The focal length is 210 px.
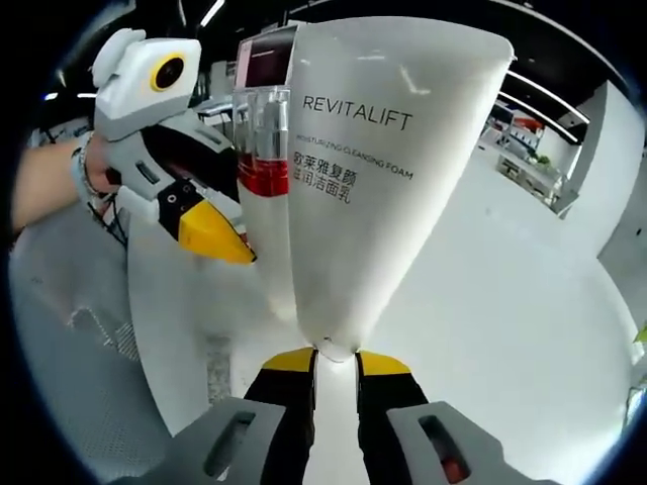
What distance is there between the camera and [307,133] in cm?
5.4

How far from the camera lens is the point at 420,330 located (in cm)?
17.4

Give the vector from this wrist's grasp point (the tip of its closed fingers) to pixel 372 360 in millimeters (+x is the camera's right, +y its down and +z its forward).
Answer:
(6, -4, -35)

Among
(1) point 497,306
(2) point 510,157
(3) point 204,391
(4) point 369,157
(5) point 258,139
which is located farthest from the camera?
(2) point 510,157

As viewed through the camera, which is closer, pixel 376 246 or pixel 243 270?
pixel 376 246

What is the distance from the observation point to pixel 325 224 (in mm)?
65

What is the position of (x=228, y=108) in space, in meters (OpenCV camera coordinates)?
(-0.266, -0.355, 0.387)

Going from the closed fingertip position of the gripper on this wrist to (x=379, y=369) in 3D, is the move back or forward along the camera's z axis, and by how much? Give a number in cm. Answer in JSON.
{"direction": "back", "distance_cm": 4.3}

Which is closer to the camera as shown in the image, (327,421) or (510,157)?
(327,421)

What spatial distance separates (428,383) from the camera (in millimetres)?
139

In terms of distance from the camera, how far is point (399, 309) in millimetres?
190

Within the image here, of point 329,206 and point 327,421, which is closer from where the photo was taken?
point 329,206

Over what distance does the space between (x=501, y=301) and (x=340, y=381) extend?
218 mm

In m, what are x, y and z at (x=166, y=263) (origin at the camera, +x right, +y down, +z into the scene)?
(-0.202, 0.012, 0.193)

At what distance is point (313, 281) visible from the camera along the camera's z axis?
0.080m

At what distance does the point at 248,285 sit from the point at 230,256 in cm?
9.3

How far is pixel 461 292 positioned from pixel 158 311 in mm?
324

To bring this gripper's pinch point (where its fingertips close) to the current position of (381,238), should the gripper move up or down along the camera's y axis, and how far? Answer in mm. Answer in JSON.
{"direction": "up", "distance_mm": 59}

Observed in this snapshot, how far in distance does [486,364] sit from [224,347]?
0.238 metres

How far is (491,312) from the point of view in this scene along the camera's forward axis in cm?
19.3

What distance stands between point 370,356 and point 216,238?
0.099m

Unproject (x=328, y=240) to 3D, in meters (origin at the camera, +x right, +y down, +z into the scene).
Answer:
(-0.003, -0.004, 0.067)

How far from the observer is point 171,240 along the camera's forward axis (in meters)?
0.218

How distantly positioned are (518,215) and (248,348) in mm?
631

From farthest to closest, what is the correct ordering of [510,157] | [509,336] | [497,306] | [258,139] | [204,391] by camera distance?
[510,157] → [497,306] → [509,336] → [204,391] → [258,139]

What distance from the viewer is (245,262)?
4.45 inches

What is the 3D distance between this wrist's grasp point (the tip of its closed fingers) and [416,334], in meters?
0.075
